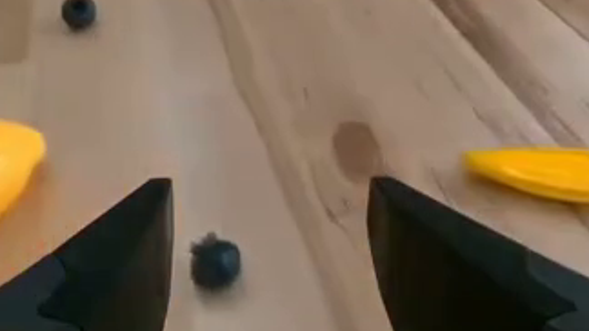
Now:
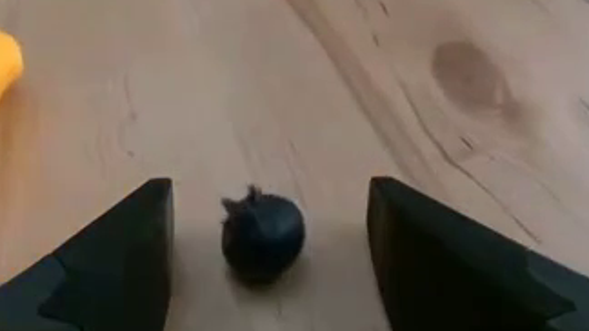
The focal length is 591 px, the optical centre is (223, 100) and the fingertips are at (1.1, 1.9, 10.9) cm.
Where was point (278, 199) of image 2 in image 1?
[226, 243]
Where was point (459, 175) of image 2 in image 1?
[336, 229]
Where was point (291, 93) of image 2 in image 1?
[233, 167]
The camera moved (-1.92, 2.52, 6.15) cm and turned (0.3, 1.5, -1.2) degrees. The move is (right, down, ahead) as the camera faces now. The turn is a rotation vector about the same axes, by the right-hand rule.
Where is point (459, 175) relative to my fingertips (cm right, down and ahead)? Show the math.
Match in image 1: (336, 229)
Lens distortion: small
With the camera's turn undone = (336, 229) rotated by (-0.3, -1.5, 1.2) degrees = (317, 234)
Parallax in x = 317 - 459 = -142 px
Pixels from centre = 317 - 223 = 94 px
Depth = (focal length * move right - pixels from centre * move ahead) / parallax = (591 * (-1.92) - 94 * 6.15) / (-142) = (-1134.72 - 578.1) / (-142) = -1712.82 / (-142) = 12.1 cm
Right of the camera = (x - centre x) * depth / focal length = (459 - 223) * 12.1 / 591 = 4.8 cm
Down from the camera = (y - centre y) * depth / focal length = (175 - 100) * 12.1 / 591 = 1.5 cm
Offset = (right, down, depth) - fingertips = (4.8, 1.5, 12.1) - (1.1, 1.9, 10.9) = (3.7, -0.4, 1.2) cm
Between the fingers? maybe
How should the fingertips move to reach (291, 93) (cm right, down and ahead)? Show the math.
Match in image 1: (233, 167)
Lens distortion: small
With the camera's turn undone = (233, 167) rotated by (-0.3, -1.5, 1.2) degrees = (216, 170)
Parallax in y = 170 - 93 = 77 px
Pixels from centre = 170 - 100 = 70 px
Depth = (focal length * move down - pixels from centre * move ahead) / parallax = (591 * 2.52 - 70 * 6.15) / 77 = (1489.32 - 430.5) / 77 = 1058.82 / 77 = 13.8 cm
Right of the camera = (x - centre x) * depth / focal length = (291 - 223) * 13.8 / 591 = 1.6 cm
Down from the camera = (y - centre y) * depth / focal length = (93 - 100) * 13.8 / 591 = -0.2 cm
Offset = (right, down, depth) - fingertips = (1.6, -0.2, 13.8) - (1.1, 1.9, 10.9) = (0.5, -2.1, 2.9) cm
Between the fingers? no
